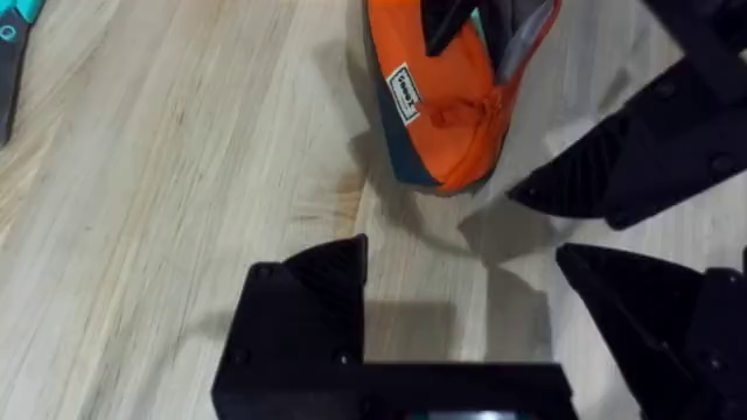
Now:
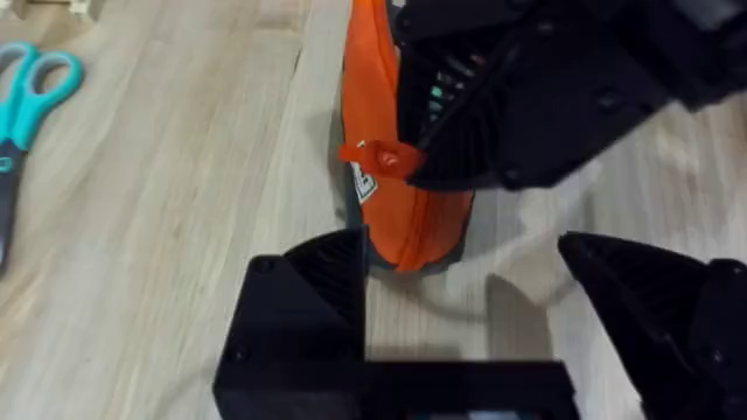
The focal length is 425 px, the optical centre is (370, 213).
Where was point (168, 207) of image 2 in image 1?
[172, 94]
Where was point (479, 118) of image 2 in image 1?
moved
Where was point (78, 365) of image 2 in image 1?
[79, 232]
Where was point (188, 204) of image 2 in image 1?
[192, 94]
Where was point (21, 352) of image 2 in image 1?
[25, 215]
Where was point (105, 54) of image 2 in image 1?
out of view
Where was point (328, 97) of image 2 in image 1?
[341, 2]
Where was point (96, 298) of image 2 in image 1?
[98, 172]
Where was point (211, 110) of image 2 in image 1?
[221, 2]
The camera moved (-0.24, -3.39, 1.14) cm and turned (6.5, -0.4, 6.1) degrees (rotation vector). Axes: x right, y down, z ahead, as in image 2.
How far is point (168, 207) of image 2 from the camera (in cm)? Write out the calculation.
Match in image 1: (172, 94)
Lens distortion: small
Corrected for the turn = (172, 94) rotated by (-6.5, 0.4, -6.1) degrees = (171, 166)
Parallax in y = 166 - 207 = -41 px
Pixels from centre = 166 - 213 = -47 px
Depth = (focal length · move down - pixels from centre · move ahead) / parallax = (425 · (-3.39) - (-47) · 1.14) / (-41) = (-1440.75 - (-53.58)) / (-41) = -1387.17 / (-41) = 33.8 cm
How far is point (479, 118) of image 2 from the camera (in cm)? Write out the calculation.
Match in image 1: it moved, so can't triangulate
Depth by eye ≈ 16.0 cm
